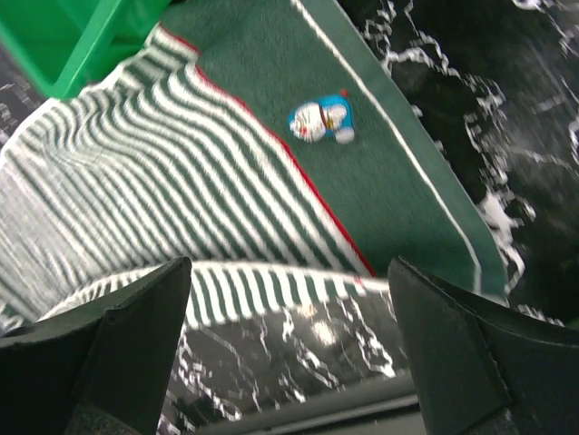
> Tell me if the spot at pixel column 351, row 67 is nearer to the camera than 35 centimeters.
yes
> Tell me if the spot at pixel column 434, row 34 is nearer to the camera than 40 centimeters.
yes
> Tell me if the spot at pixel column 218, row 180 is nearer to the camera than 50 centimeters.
yes
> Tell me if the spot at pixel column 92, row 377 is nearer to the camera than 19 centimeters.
yes
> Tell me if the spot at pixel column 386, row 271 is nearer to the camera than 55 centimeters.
yes
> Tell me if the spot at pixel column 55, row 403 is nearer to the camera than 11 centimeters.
yes
